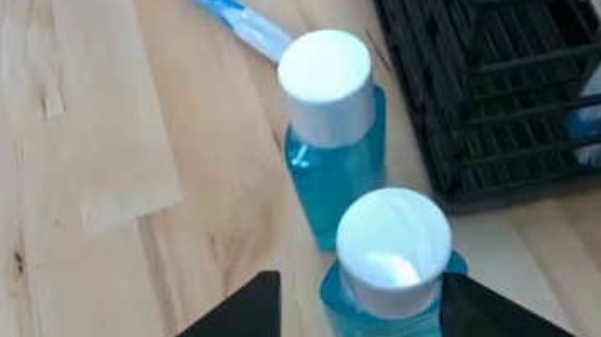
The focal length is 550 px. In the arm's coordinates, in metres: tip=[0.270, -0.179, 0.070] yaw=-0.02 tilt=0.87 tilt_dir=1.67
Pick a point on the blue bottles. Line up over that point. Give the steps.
Blue bottles: pixel (362, 231)
Where the gripper would land: (362, 292)
Offset right in the image ≈ 0.001 m
Offset up in the image ≈ 0.010 m
Image right, in the arm's axes = (cos(yaw), sin(yaw)) = (cos(-0.02), sin(-0.02)) = (1.000, -0.020)
Image up, in the arm's axes = (-sin(yaw), cos(yaw)) = (0.020, 1.000)
Move = offset right × image right + offset up × image up = 0.001 × (1.000, -0.020) + 0.010 × (0.020, 1.000) = (0.001, 0.010) m
Goal = tip + move = (0.270, -0.179) + (0.001, 0.010) = (0.271, -0.169) m
Distance to move = √(0.001² + 0.010²) = 0.010 m
Lined up to begin with (within 0.02 m)? 0.010 < 0.02, so yes
